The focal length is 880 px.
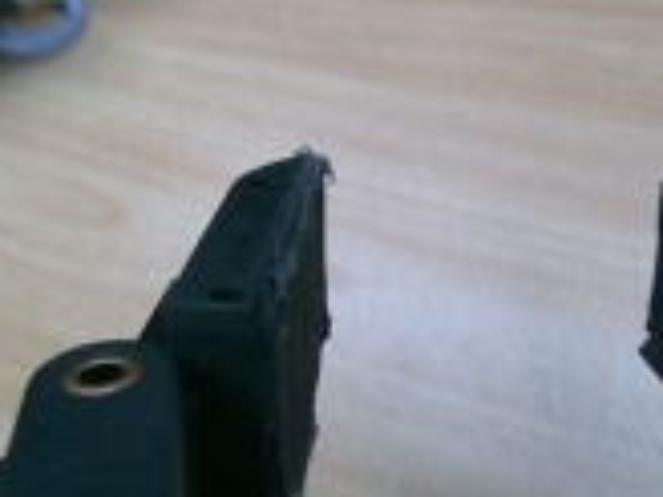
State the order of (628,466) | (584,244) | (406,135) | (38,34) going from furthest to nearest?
1. (38,34)
2. (406,135)
3. (584,244)
4. (628,466)

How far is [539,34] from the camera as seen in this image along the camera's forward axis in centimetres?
18.7

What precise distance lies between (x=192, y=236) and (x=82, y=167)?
0.033 meters

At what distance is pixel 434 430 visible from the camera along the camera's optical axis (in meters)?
0.142

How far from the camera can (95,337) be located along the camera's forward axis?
165 millimetres

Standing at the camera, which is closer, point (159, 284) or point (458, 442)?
point (458, 442)

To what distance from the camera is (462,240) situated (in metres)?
0.161

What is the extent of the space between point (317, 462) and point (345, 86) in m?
0.083

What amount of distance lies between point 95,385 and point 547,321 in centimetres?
9.4

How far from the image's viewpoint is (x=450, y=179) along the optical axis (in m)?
0.170

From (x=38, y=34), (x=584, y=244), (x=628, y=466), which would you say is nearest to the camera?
(x=628, y=466)

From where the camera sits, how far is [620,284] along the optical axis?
0.491 ft

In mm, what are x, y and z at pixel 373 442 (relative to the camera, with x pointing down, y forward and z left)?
(31, 143, -7)

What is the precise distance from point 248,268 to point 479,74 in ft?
0.386

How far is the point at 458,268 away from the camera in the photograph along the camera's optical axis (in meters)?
0.158

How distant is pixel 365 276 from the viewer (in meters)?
0.161

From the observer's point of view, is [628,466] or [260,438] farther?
[628,466]

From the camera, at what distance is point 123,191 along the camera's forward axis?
184 millimetres

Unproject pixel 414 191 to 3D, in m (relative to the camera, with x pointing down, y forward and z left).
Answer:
(-0.011, 0.170, -0.016)

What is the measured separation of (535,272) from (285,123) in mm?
64

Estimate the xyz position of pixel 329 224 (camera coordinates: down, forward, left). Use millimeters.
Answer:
(-5, 169, 0)

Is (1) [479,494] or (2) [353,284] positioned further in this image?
(2) [353,284]
